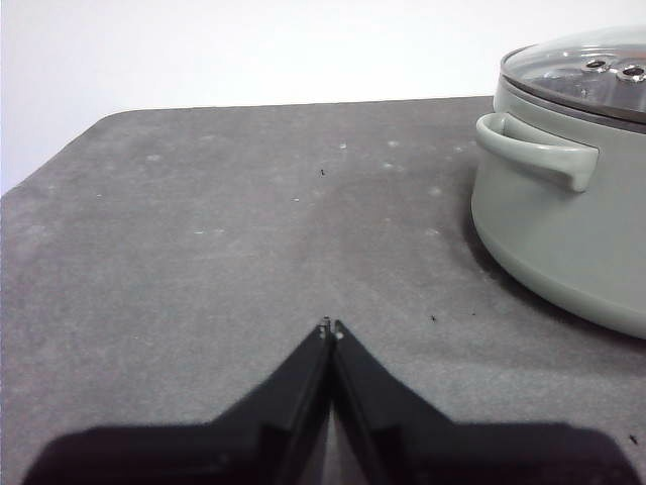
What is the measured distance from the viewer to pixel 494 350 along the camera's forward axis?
281 millimetres

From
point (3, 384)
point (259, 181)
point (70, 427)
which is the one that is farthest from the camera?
point (259, 181)

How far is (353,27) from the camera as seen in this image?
70.3 centimetres

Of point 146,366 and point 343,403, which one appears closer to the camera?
point 343,403

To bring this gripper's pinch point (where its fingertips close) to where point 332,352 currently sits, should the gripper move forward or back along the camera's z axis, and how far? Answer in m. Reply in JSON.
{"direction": "back", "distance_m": 0.023}

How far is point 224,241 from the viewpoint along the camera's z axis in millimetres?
399

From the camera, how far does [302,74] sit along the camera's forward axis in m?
0.733

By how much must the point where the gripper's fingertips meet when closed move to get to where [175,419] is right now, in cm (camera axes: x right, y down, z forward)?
(-8.3, 6.8, 11.4)

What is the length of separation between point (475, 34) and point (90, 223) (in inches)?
24.47

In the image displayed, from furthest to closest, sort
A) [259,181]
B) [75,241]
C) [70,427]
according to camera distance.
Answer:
[259,181], [75,241], [70,427]

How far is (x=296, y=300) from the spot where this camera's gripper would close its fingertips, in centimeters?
19.8

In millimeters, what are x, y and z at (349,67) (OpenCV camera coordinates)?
(31, -281, 734)

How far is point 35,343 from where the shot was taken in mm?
299

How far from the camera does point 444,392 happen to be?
255 millimetres

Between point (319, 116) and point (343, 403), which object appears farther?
point (319, 116)

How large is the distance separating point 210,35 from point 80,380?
1.906 feet

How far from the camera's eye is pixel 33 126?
0.746 m

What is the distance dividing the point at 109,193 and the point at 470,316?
388mm

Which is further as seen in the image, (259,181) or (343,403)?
(259,181)

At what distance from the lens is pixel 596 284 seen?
261 mm

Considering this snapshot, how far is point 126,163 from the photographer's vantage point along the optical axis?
0.560 meters

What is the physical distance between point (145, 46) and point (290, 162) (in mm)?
341

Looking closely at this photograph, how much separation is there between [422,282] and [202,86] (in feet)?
1.822

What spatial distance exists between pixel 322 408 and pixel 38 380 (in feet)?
0.785

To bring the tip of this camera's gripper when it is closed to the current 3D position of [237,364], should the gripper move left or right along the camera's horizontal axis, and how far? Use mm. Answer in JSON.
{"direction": "left", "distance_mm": 56}

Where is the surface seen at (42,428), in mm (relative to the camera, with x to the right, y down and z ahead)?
(-153, 99, 244)

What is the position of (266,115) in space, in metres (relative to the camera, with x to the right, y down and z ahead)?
(-0.099, -0.198, 0.712)
